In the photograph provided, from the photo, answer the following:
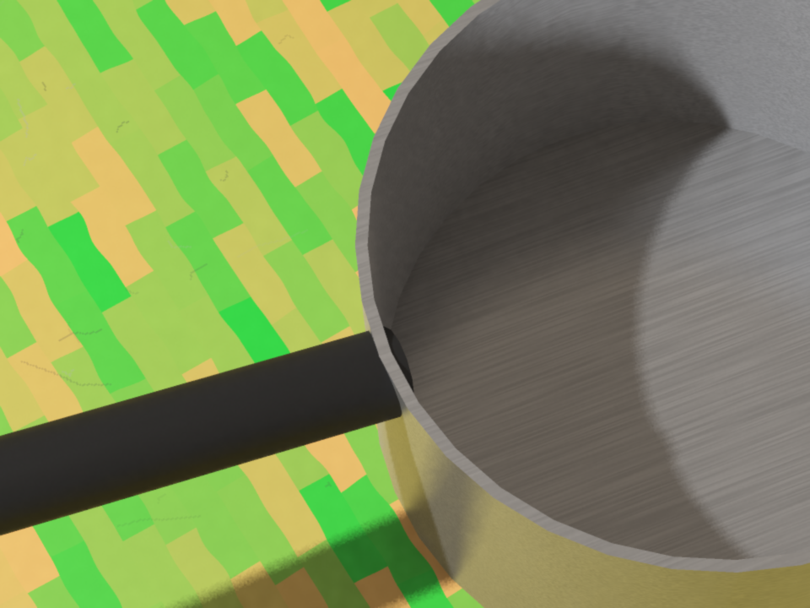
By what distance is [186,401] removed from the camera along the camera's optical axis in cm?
61.7

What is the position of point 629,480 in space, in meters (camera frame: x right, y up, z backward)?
(0.060, -0.047, -0.713)

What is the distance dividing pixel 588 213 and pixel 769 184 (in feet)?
0.17

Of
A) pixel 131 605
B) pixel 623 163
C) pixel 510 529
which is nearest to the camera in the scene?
pixel 510 529

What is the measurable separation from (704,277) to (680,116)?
0.160 ft

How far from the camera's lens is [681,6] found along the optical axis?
27.67 inches

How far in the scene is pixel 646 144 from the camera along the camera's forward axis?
75.5cm

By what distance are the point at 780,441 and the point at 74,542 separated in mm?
191

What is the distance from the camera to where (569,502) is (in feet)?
2.33

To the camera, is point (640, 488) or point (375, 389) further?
point (640, 488)

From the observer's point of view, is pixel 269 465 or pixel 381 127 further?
pixel 269 465

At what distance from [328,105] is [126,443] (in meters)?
0.18

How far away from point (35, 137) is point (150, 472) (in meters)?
0.18

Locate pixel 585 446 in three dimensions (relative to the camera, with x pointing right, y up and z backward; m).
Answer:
(0.049, -0.038, -0.718)

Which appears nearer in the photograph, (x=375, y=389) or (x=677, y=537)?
(x=375, y=389)

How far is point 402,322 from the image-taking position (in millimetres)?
733

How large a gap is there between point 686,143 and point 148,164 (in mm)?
152

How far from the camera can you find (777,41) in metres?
0.71

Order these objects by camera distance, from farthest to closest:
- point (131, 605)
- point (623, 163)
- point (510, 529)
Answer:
1. point (623, 163)
2. point (131, 605)
3. point (510, 529)

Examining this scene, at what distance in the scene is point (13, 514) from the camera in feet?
1.98

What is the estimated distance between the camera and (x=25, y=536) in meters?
0.71

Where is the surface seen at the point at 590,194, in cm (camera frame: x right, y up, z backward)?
(5.2, 3.1, -74.8)

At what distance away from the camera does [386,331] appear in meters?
0.64
